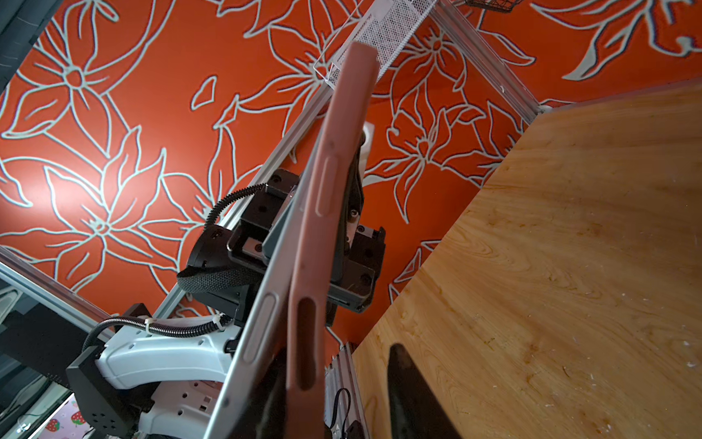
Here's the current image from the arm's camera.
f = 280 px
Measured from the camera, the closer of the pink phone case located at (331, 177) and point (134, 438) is the pink phone case located at (331, 177).
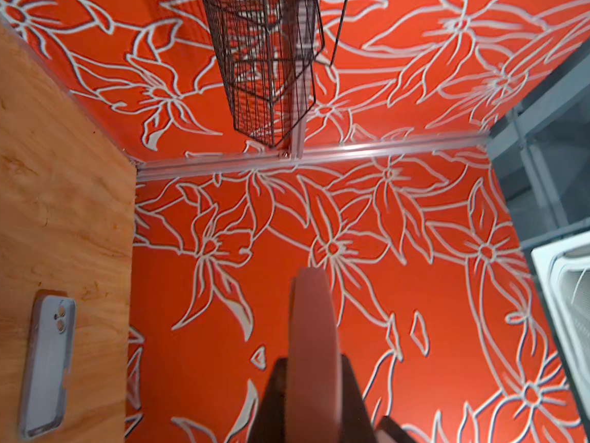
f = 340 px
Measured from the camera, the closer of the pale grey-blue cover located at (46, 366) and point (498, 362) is the pale grey-blue cover located at (46, 366).
